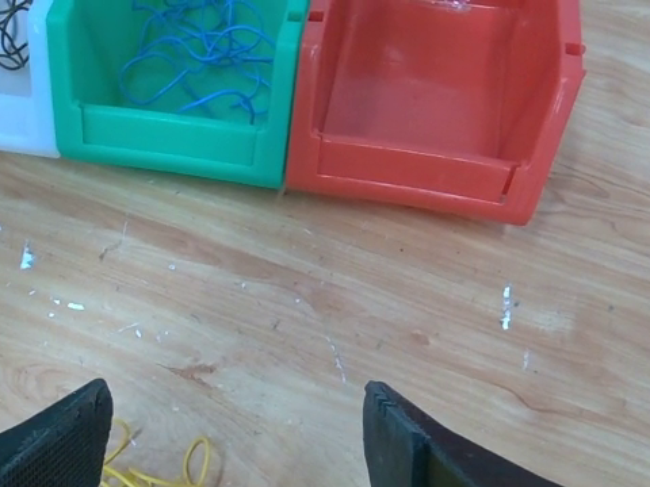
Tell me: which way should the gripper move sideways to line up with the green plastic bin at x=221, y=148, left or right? Left
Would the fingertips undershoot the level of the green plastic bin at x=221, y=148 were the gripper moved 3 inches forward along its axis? Yes
